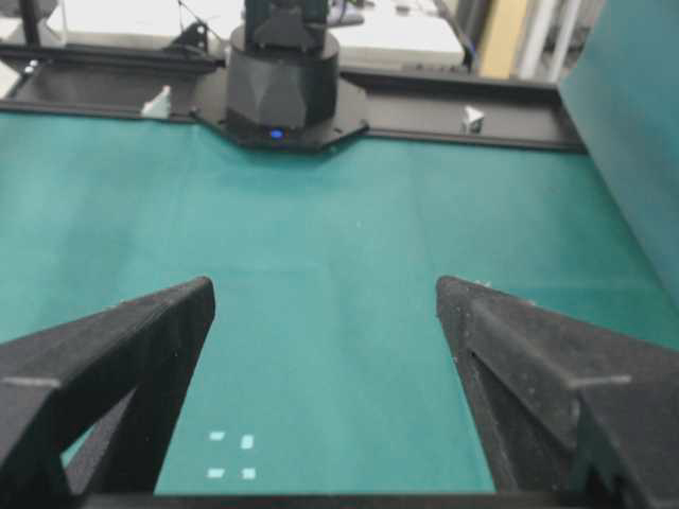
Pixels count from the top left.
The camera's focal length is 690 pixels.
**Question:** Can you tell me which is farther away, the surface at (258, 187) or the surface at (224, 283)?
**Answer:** The surface at (258, 187) is further away.

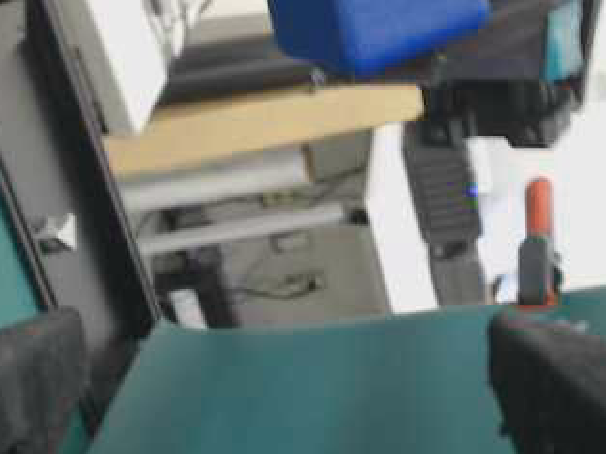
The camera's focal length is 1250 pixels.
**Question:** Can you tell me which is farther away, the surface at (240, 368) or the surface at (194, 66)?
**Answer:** The surface at (194, 66) is further away.

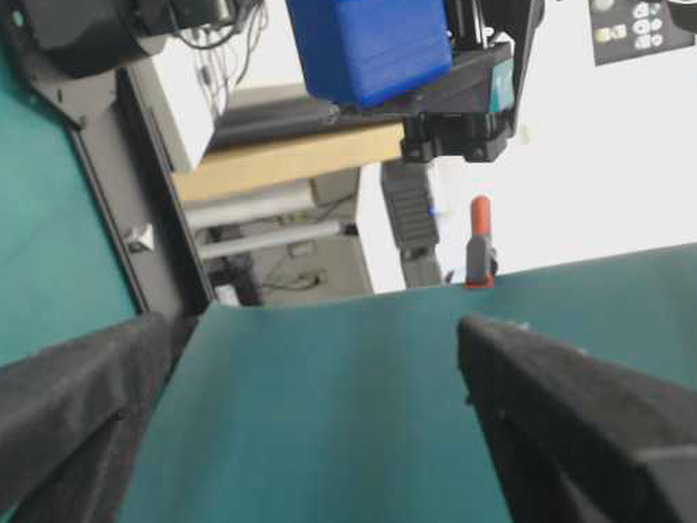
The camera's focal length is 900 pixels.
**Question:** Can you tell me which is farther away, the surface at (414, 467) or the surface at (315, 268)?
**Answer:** The surface at (315, 268) is further away.

